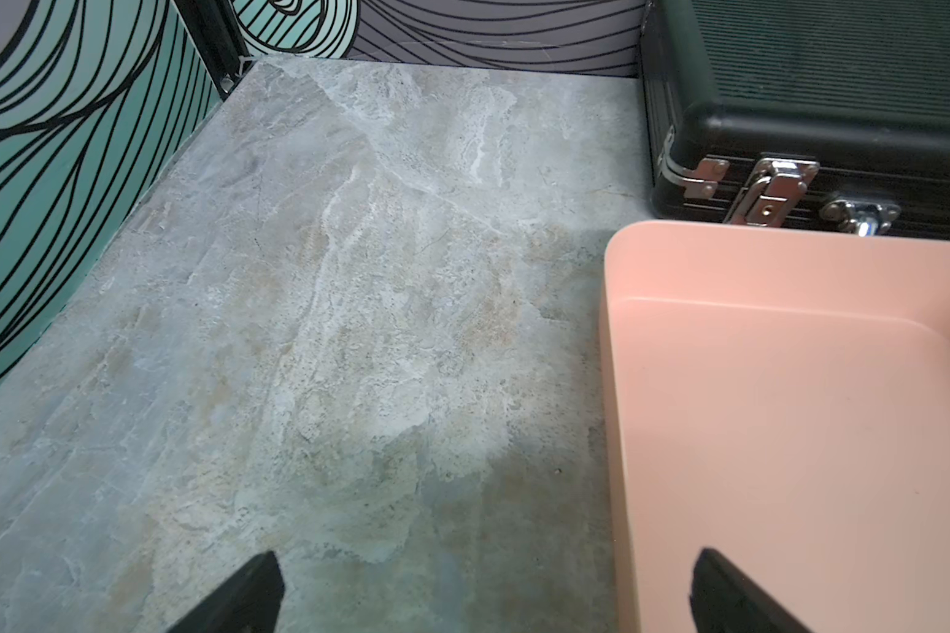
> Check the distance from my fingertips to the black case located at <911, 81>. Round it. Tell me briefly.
30 centimetres, roughly.
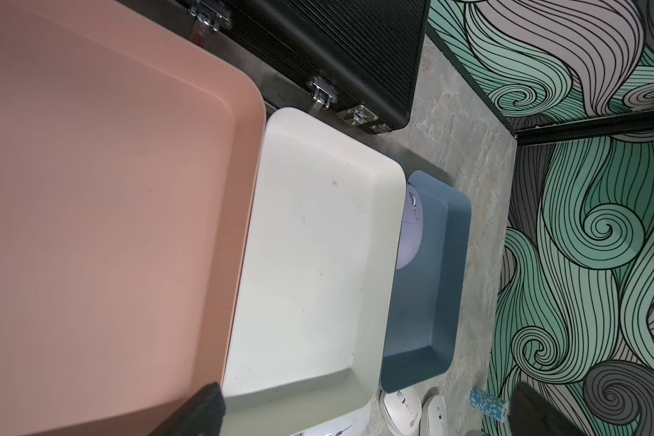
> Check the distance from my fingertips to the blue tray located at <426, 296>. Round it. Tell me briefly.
40 centimetres, roughly.
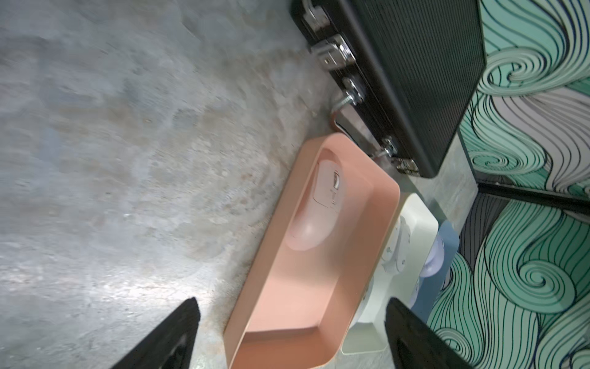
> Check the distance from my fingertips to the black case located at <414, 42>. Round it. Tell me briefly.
26 centimetres, roughly.
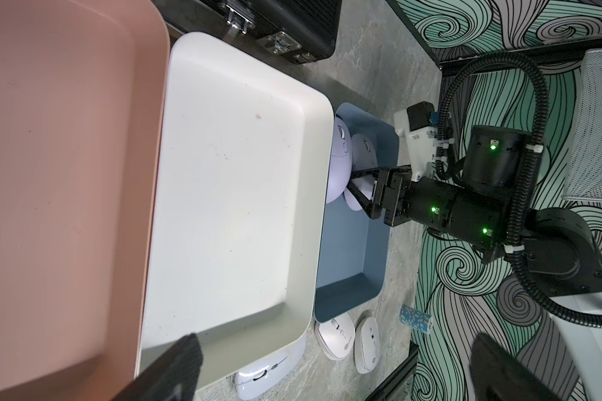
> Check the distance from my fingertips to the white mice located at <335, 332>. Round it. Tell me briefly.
36 centimetres, roughly.
